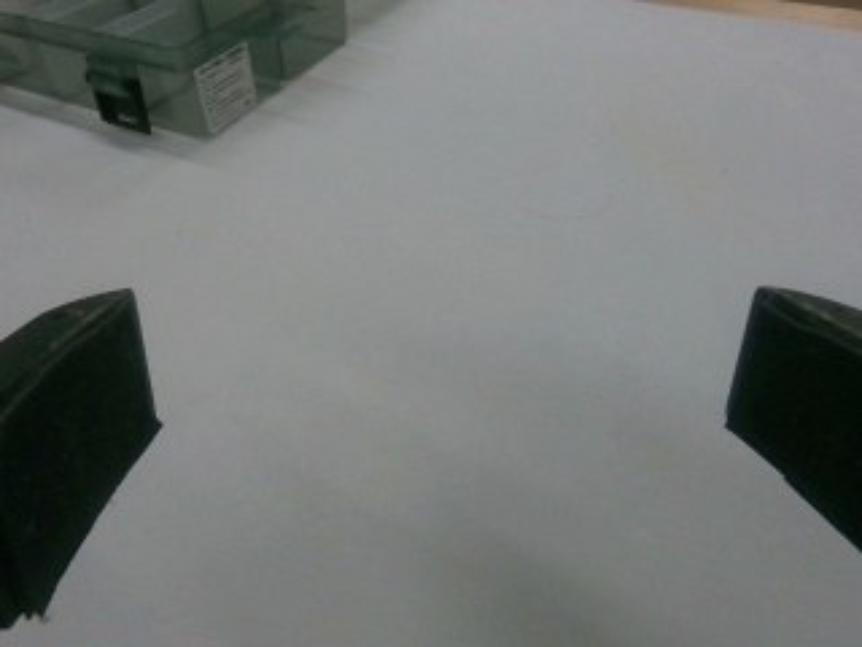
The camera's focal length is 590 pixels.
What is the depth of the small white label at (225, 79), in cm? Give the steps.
Actual span ≈ 2.9 cm
Opposite edges: (219, 55), (235, 120)
Span in pixels = √((235 − 219)² + (120 − 55)²) = 67 px
Distance = focal length × actual span ÷ span in pixels = 590 × 2.9 ÷ 67 = 25.5 cm
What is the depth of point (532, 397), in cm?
16.6
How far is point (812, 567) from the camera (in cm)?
13.1
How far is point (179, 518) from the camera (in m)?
0.145
